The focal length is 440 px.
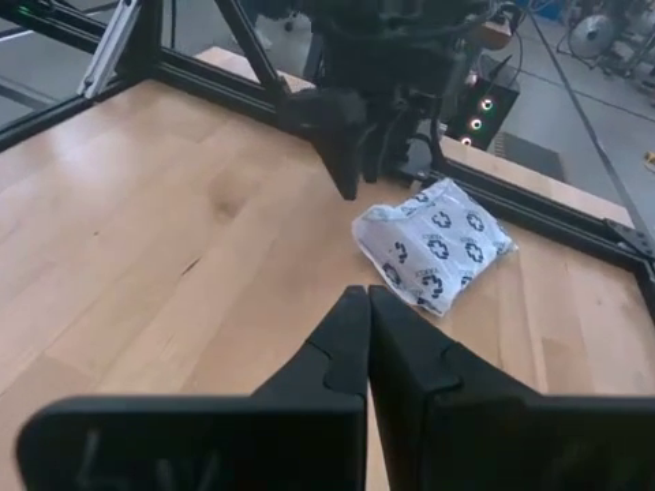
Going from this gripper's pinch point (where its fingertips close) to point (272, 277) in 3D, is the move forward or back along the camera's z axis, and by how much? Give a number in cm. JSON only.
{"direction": "forward", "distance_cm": 29.1}

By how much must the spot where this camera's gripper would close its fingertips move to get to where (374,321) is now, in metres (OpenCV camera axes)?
(0.001, -0.003, -0.023)

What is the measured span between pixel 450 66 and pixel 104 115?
1.318 ft

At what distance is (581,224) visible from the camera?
60.6 cm

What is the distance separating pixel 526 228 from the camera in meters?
0.588

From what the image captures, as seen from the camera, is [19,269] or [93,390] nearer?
[93,390]

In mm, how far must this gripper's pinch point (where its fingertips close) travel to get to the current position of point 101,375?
252

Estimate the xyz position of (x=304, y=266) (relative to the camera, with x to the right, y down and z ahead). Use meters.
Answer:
(-0.022, 0.020, 0.422)

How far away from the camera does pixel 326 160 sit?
0.371 metres

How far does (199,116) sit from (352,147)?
298 millimetres

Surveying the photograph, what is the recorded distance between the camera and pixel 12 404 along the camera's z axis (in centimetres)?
26.4

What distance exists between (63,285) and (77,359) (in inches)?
2.69

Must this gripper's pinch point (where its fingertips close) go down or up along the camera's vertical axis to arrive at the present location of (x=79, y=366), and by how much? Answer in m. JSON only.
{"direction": "down", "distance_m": 0.063}

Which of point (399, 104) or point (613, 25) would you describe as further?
point (613, 25)

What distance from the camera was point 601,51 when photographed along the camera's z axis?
185.03 inches

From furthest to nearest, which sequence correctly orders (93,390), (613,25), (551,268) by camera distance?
(613,25)
(551,268)
(93,390)

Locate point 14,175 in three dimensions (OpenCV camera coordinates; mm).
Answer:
(-293, -66, 406)

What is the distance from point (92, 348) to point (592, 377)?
1.425 ft

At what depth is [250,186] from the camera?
49.1cm

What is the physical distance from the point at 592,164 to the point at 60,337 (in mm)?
3745

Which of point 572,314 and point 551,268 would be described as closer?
point 572,314

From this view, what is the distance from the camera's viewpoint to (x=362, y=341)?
3.06 inches

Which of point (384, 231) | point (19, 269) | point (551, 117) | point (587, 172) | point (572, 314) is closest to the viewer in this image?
point (19, 269)

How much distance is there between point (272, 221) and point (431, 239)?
6.39 inches

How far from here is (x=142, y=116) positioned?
1.761 ft

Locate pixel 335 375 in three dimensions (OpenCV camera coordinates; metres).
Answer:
(0.001, 0.019, 0.065)

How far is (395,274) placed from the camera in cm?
43.3
